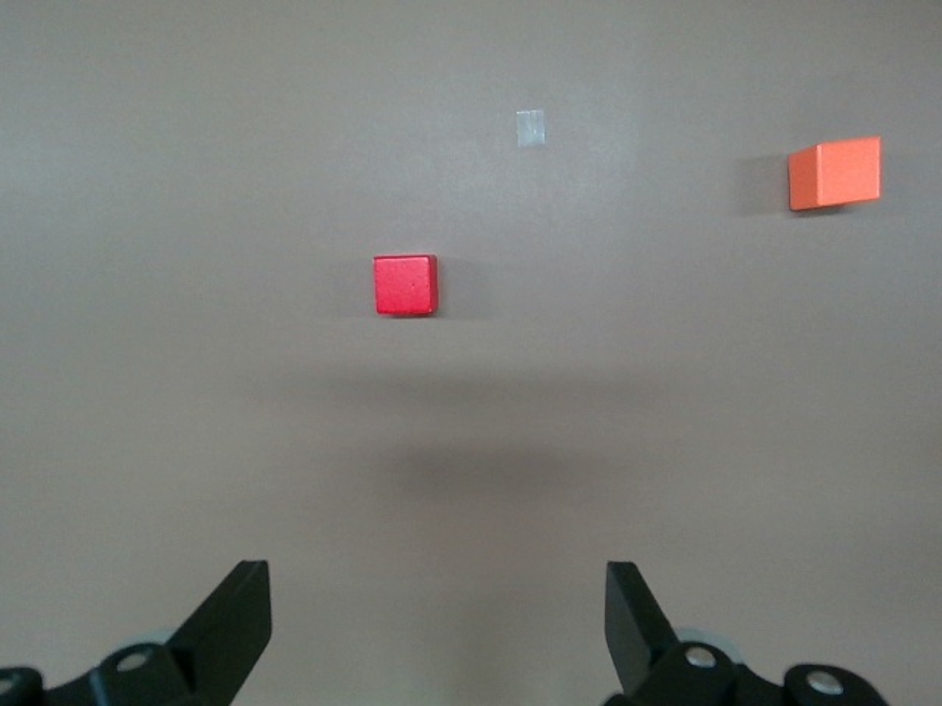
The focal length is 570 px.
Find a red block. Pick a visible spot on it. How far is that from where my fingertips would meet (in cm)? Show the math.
Where the fingertips would meet: pixel (439, 575), depth ≈ 16.4 cm
Red block: pixel (404, 278), depth ≈ 49.7 cm
Forward = object depth − fingertip depth = 49.7 − 16.4 = 33.3 cm
Right of the fingertips ≈ -5.2 cm
Down from the fingertips ≈ -13.3 cm
Straight-line distance = √(forward² + right² + down²) = √(33.3² + (-5.2)² + (-13.3)²) = 36.2 cm
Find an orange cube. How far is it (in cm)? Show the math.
Location: (835, 172)
Opposite edges: (830, 141), (839, 204)
Apparent span = √((839 − 830)² + (204 − 141)²) = 64 px
True span ≈ 5.0 cm
Depth = focal length × true span ÷ apparent span = 570 × 5.0 ÷ 64 = 44.5 cm
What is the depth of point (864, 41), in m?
0.479
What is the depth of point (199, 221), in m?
0.530
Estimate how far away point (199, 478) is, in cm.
57.8
